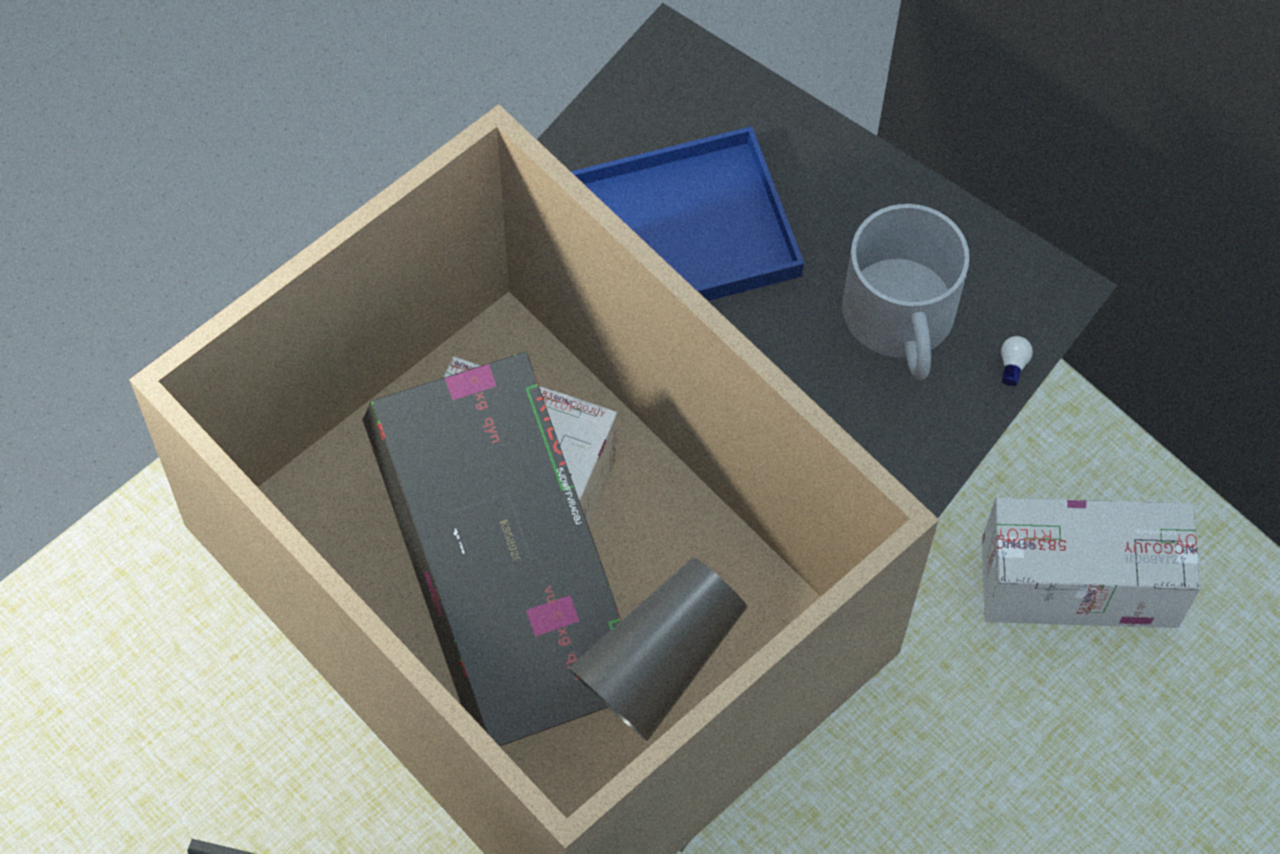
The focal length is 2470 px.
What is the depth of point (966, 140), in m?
2.263
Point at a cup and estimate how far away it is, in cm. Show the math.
Location: (661, 646)
Edge pixels: (607, 705), (723, 580)
Span in the image = sqrt((723 - 607)**2 + (705 - 580)**2) = 171 px
True span ~ 10.6 cm
Depth = focal length * true span / span in the image = 2470 * 10.6 / 171 = 153.1 cm
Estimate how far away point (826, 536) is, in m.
1.610
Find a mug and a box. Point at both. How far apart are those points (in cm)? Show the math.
Mug: at (905, 282), depth ~ 180.2 cm
Box: at (496, 543), depth ~ 158.4 cm
Offset in the image plane ~ 33.7 cm
Depth offset = 180.2 - 158.4 = 21.8 cm
Straight-line distance = sqrt(offset in the image plane**2 + depth offset**2) = sqrt(33.7**2 + 21.8**2) = 40.1 cm
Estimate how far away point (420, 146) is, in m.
2.612
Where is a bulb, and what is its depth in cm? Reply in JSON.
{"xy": [1015, 359], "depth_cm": 175.8}
